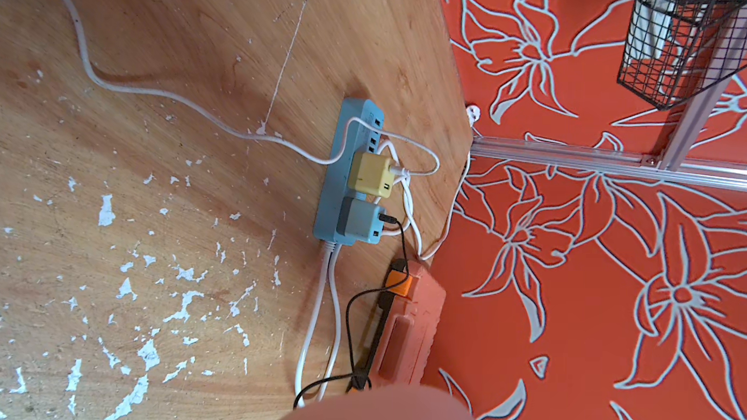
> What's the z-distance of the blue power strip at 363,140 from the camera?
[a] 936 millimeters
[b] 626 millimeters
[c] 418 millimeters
[c]
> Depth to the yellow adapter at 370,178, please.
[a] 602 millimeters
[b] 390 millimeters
[b]
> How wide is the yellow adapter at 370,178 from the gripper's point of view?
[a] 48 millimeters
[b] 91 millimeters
[a]
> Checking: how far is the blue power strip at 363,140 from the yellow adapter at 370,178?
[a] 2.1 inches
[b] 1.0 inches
[a]
